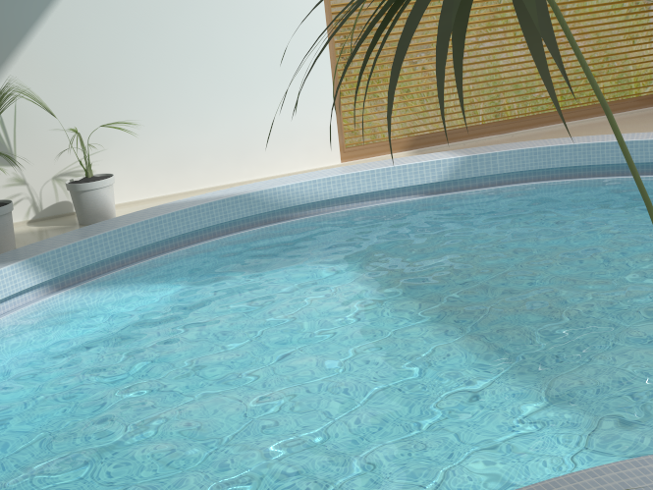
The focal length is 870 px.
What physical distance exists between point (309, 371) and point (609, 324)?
5.29 ft

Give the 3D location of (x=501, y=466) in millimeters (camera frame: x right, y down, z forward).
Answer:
(680, 866, 3419)

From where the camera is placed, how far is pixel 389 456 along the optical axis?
3.58 metres

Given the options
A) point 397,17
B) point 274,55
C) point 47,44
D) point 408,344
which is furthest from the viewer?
point 274,55

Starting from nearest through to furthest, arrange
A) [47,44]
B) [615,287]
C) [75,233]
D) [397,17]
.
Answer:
[397,17], [615,287], [75,233], [47,44]

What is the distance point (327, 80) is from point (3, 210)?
334cm

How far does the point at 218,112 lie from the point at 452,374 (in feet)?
14.8

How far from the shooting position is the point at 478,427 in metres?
3.74

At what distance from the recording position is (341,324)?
16.8 feet

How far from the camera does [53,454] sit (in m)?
3.90

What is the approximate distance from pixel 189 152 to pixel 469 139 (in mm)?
3023

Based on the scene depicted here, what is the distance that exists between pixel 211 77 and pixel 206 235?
5.11 ft

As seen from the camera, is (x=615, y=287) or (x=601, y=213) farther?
(x=601, y=213)

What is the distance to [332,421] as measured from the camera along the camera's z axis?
393 centimetres

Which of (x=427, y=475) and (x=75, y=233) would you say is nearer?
(x=427, y=475)

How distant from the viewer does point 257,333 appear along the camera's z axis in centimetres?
511

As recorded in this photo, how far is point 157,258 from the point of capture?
6.98 meters

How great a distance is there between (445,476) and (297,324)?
6.39 ft

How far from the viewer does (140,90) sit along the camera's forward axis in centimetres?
777

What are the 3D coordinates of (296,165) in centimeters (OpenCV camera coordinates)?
(-30, -77, 843)

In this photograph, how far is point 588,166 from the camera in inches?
317

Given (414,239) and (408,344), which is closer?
(408,344)

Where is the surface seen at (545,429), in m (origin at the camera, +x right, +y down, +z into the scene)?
(0.91, 0.77, 3.67)
